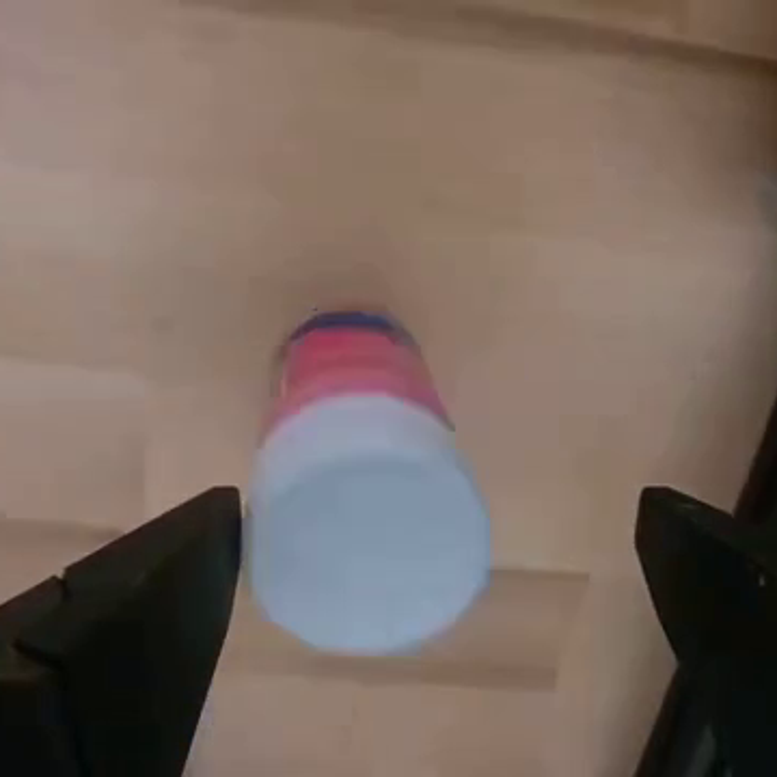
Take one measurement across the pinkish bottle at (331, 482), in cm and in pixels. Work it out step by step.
Physical span ≈ 3.4 cm
Opposite edges: (251, 482), (475, 482)
Span in pixels = 475 − 251 = 224 px
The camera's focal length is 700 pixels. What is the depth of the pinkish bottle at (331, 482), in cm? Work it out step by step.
Depth = focal length × physical span / span in pixels = 700 × 3.4 / 224 = 10.6 cm
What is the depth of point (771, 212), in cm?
16.8
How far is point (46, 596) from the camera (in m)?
0.07
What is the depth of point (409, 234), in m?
0.17
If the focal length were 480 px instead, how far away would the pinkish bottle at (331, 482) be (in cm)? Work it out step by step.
Depth = focal length × physical span / span in pixels = 480 × 3.4 / 224 = 7.3 cm
